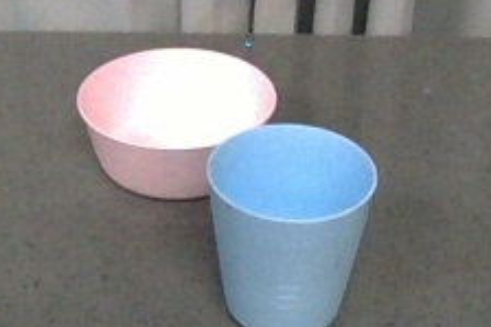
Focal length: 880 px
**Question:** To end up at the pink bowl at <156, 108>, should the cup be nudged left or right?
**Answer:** left

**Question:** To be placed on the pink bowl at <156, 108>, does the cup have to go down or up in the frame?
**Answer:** up

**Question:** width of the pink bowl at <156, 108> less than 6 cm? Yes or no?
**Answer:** no

